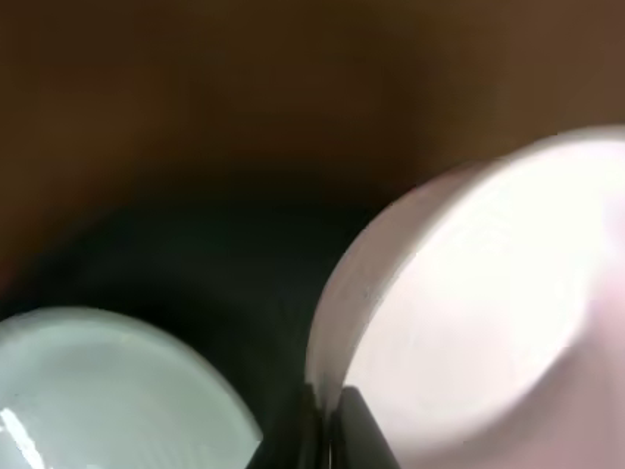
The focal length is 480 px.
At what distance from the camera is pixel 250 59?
223 mm

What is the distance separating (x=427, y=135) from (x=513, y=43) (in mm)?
56

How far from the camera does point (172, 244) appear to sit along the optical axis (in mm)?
232

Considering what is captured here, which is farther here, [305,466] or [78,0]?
[78,0]

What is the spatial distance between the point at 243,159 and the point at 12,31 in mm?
131

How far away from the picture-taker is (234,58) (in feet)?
0.734

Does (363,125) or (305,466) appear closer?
(305,466)

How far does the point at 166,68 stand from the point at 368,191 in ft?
0.369

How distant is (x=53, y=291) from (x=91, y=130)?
0.274 ft

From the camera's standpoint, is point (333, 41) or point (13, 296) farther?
point (13, 296)

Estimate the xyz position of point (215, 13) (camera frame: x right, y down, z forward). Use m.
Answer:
(-0.045, -0.103, 0.223)

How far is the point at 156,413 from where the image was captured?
23.7 centimetres

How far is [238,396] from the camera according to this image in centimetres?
23.6

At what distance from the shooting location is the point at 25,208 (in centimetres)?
24.0

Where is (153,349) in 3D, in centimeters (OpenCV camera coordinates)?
(-7.7, 5.6, 23.4)

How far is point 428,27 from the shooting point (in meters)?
0.214

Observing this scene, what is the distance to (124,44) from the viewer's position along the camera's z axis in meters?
0.228
